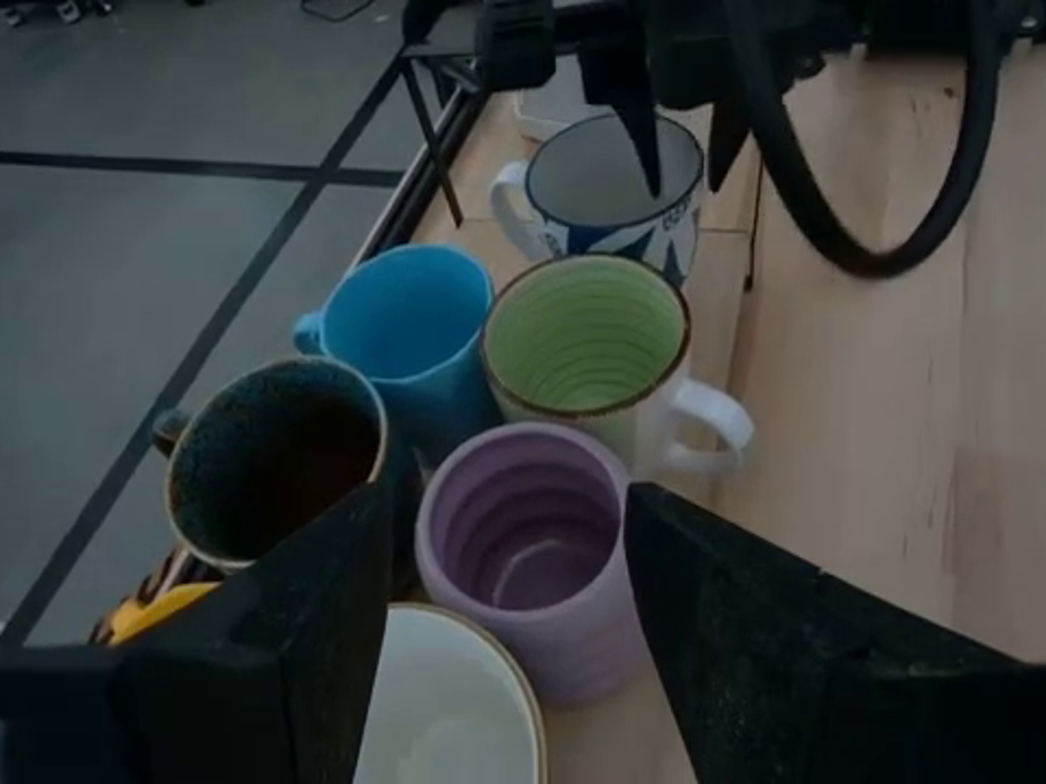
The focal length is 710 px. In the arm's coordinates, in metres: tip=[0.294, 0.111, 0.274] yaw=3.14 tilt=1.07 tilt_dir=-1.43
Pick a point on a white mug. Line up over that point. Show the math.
White mug: at (449, 702)
Going straight down, the gripper lands: below the image
Offset right in the image: about -0.047 m
Offset up in the image: about 0.014 m
Image right, in the arm's axes = (cos(yaw), sin(yaw)) = (cos(3.14), sin(3.14)) = (-1.000, 0.002)
Image up, in the arm's axes = (-sin(yaw), cos(yaw)) = (-0.002, -1.000)
Move = offset right * image right + offset up * image up = -0.047 * (-1.000, 0.002) + 0.014 * (-0.002, -1.000) = (0.047, -0.014) m
Goal = tip + move = (0.294, 0.111) + (0.047, -0.014) = (0.341, 0.097) m
Length of the move = sqrt(0.047^2 + (-0.014)^2) = 0.049 m
Lined up to begin with (within 0.02 m)? 0.049 >= 0.02, so no
